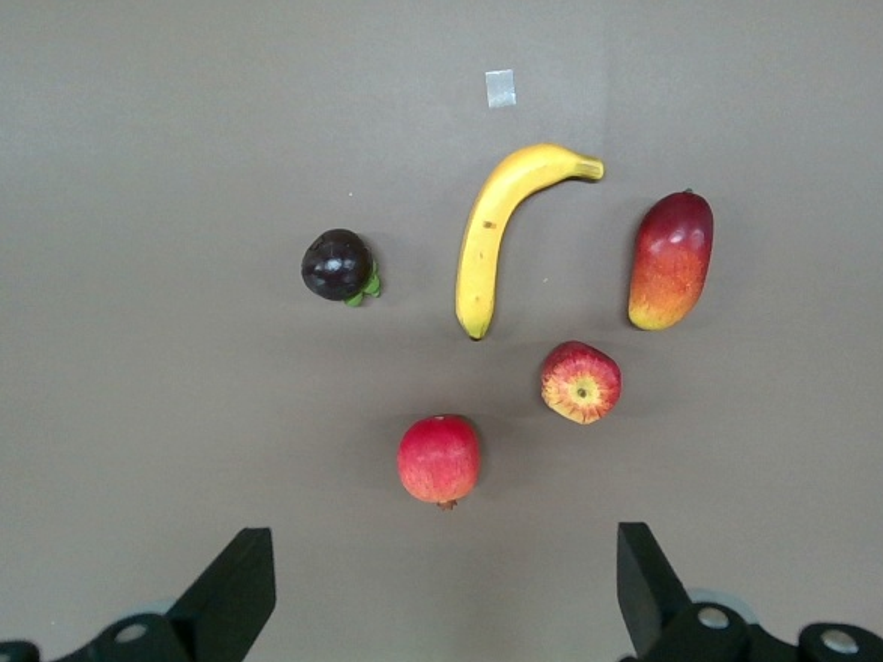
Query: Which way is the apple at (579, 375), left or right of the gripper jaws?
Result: right
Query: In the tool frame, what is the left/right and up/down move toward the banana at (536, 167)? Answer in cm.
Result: right 5.2 cm, then up 15.9 cm
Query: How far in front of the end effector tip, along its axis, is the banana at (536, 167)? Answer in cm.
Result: 34.3 cm
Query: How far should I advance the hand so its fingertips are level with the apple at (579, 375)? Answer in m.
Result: 0.328 m
